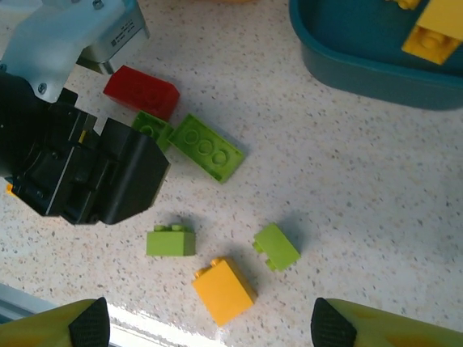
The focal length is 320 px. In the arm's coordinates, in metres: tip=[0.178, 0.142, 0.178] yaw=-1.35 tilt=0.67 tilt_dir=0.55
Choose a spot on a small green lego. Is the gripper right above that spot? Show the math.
Small green lego: at (193, 137)
Where the gripper would land: (261, 275)
Error right in the image ≈ -0.054 m
Error up in the image ≈ 0.118 m
Image right, in the arm's axes = (cos(yaw), sin(yaw)) = (cos(-1.35), sin(-1.35)) = (0.219, -0.976)
Image up, in the arm's axes = (-sin(yaw), cos(yaw)) = (0.976, 0.219)
Move = error right * image right + error up * image up = -0.054 * (0.219, -0.976) + 0.118 * (0.976, 0.219) = (0.103, 0.079) m
New position = tip + move = (0.178, 0.142) + (0.103, 0.079) = (0.281, 0.221) m
Distance to move = sqrt(0.103^2 + 0.079^2) = 0.130 m
Lined up (within 0.02 m)? 0.130 >= 0.02, so no
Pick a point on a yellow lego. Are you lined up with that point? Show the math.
Yellow lego: at (223, 287)
Where the gripper would land: (261, 275)
Error right in the image ≈ -0.026 m
Error up in the image ≈ -0.006 m
Image right, in the arm's axes = (cos(yaw), sin(yaw)) = (cos(-1.35), sin(-1.35)) = (0.219, -0.976)
Image up, in the arm's axes = (-sin(yaw), cos(yaw)) = (0.976, 0.219)
Move = error right * image right + error up * image up = -0.026 * (0.219, -0.976) + (-0.006) * (0.976, 0.219) = (-0.012, 0.024) m
New position = tip + move = (0.178, 0.142) + (-0.012, 0.024) = (0.166, 0.166) m
Distance to move = sqrt((-0.012)^2 + 0.024^2) = 0.027 m
Lined up (within 0.02 m)? 0.027 >= 0.02, so no
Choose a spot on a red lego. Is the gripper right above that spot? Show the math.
Red lego: at (134, 89)
Where the gripper would land: (261, 275)
Error right in the image ≈ -0.106 m
Error up in the image ≈ 0.164 m
Image right, in the arm's axes = (cos(yaw), sin(yaw)) = (cos(-1.35), sin(-1.35)) = (0.219, -0.976)
Image up, in the arm's axes = (-sin(yaw), cos(yaw)) = (0.976, 0.219)
Move = error right * image right + error up * image up = -0.106 * (0.219, -0.976) + 0.164 * (0.976, 0.219) = (0.137, 0.139) m
New position = tip + move = (0.178, 0.142) + (0.137, 0.139) = (0.315, 0.281) m
Distance to move = sqrt(0.137^2 + 0.139^2) = 0.195 m
Lined up (within 0.02 m)? 0.195 >= 0.02, so no
